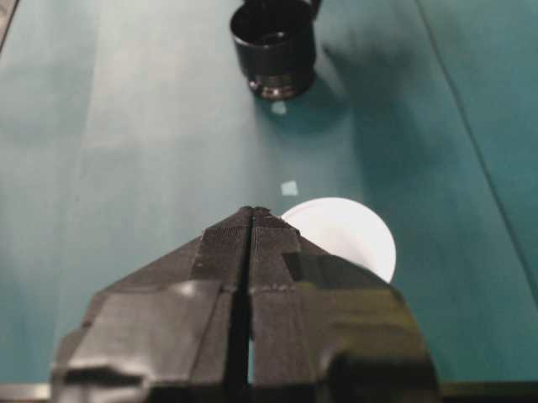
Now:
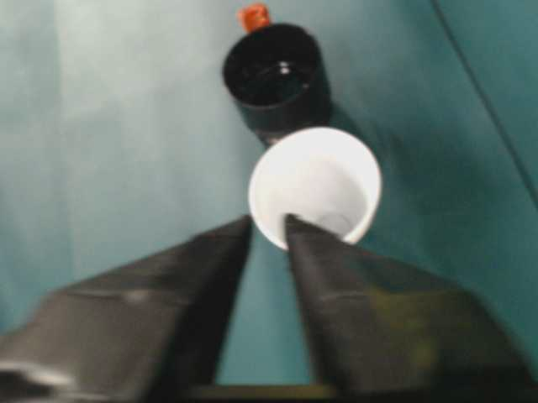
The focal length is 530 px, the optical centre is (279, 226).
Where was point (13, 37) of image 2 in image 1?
[50, 65]
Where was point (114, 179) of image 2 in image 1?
[120, 215]
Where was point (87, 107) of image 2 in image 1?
[107, 142]
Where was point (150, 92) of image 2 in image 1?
[172, 139]
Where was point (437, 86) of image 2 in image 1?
[454, 182]
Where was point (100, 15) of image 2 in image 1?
[139, 60]
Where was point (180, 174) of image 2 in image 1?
[187, 222]
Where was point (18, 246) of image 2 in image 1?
[6, 263]
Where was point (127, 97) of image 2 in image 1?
[149, 139]
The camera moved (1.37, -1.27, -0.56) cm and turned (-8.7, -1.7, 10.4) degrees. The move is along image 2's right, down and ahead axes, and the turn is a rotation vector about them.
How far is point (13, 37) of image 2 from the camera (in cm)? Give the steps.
In image 1: (50, 65)
Lens distortion: too large to triangulate
Depth: about 55.4 cm
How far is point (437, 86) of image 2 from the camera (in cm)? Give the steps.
In image 1: (454, 182)
Lens distortion: small
Without the rotation = (454, 182) rotated by (8.7, 1.7, -10.4) degrees = (458, 65)
Shift in x = 458 - 437 = 21 px
Pixels from centre = 458 - 279 = 179 px
Depth = (focal length * move right - pixels from centre * move ahead) / shift = (530 * 1.37 - 179 * (-0.56)) / 21 = (726.1 - (-100.24)) / 21 = 826.34 / 21 = 39.3 cm
